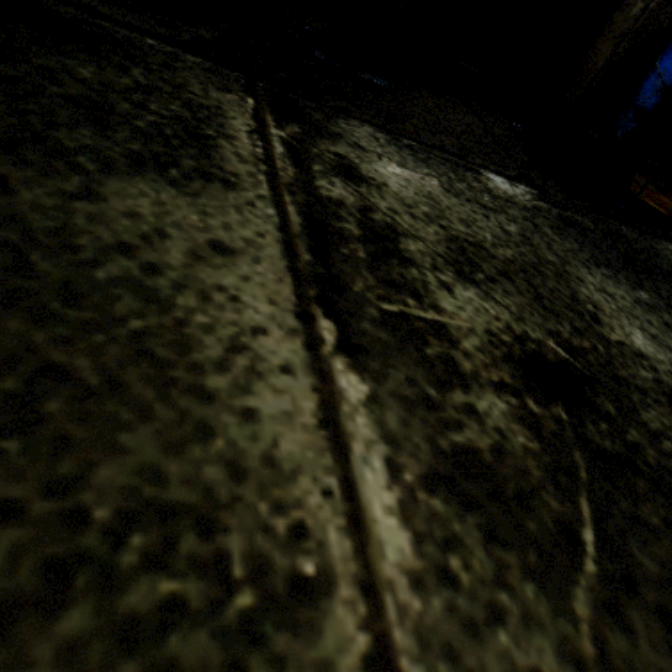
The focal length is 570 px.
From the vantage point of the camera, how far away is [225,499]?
1254 millimetres

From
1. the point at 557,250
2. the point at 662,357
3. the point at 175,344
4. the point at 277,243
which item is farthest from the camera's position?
the point at 557,250

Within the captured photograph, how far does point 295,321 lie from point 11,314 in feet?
2.39

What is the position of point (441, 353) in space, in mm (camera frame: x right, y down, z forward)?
(374, 53, 1975)

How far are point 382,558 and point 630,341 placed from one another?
207 cm

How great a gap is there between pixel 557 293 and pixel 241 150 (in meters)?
1.67

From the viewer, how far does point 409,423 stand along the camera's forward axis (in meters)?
1.66

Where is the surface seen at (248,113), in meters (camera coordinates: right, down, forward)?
(-0.41, -1.07, 2.67)

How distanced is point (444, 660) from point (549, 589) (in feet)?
1.32

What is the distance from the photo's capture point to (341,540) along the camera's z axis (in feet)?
4.28

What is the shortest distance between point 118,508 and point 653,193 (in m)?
6.57

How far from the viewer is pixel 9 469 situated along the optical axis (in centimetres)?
111

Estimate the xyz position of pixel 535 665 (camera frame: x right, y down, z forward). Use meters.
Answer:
(0.44, 0.72, 1.30)

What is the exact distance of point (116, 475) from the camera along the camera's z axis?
119 centimetres

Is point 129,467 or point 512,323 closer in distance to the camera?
point 129,467

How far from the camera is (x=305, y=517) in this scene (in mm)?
1305

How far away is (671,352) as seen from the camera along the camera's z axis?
9.61 feet

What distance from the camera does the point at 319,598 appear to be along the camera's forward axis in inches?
47.0

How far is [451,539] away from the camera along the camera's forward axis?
1.44 meters

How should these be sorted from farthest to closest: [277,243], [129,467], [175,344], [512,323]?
1. [512,323]
2. [277,243]
3. [175,344]
4. [129,467]

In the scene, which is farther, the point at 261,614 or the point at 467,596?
the point at 467,596

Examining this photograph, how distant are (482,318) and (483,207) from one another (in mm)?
1182

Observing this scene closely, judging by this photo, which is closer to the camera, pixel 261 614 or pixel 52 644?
pixel 52 644
